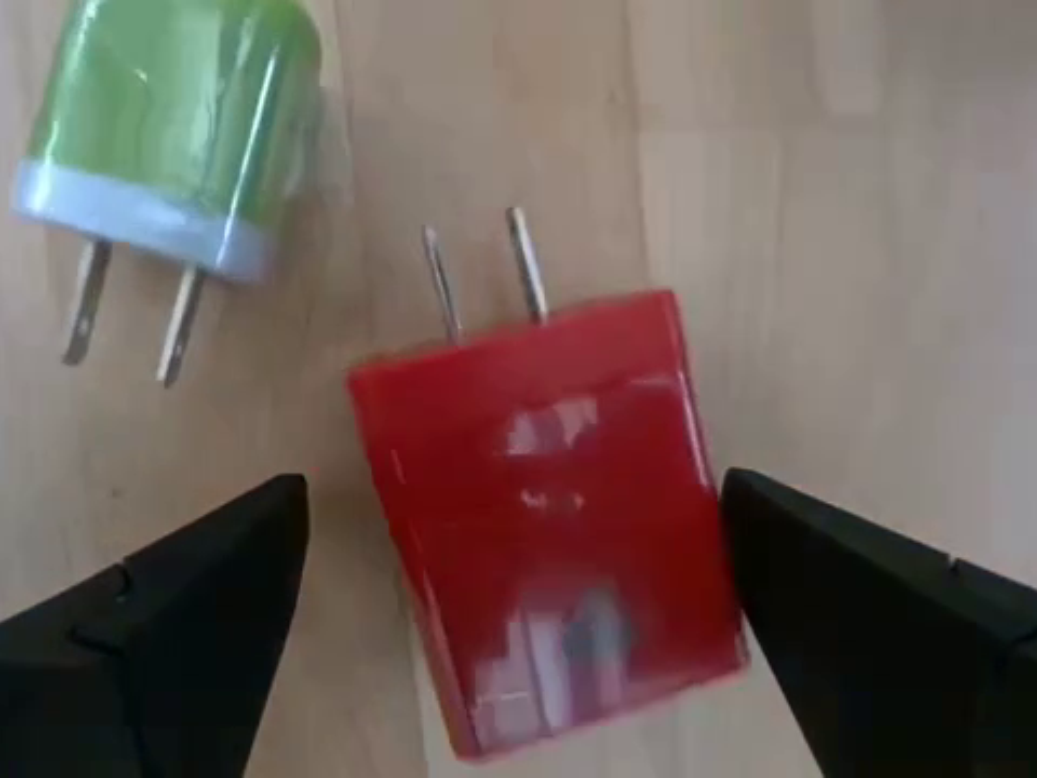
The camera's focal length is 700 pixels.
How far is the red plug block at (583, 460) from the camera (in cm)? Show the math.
True size ≈ 4.3 cm
Opposite edges: (384, 513), (697, 430)
Apparent size = √((697 - 384)² + (513 - 430)²) = 324 px
Distance from the camera = focal length × true size / apparent size = 700 × 4.3 / 324 = 9.3 cm
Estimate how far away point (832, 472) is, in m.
0.125
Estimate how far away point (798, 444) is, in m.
0.124
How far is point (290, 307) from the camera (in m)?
0.111
